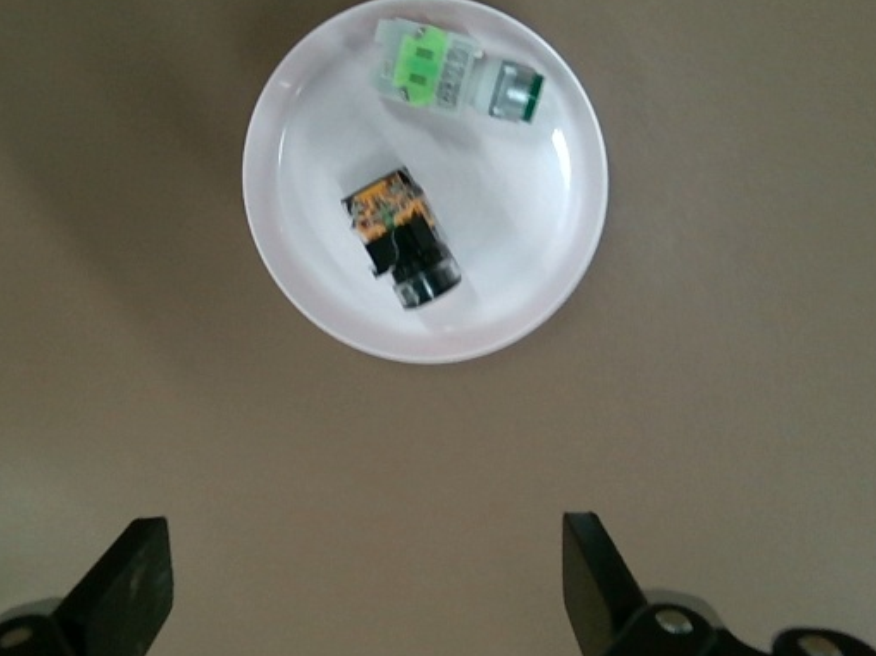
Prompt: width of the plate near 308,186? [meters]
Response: 0.185 meters.

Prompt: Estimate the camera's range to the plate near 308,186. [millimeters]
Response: 356 millimeters.

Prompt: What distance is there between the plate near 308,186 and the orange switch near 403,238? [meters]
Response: 0.065 meters.

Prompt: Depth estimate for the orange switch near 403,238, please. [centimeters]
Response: 32.9 centimeters.

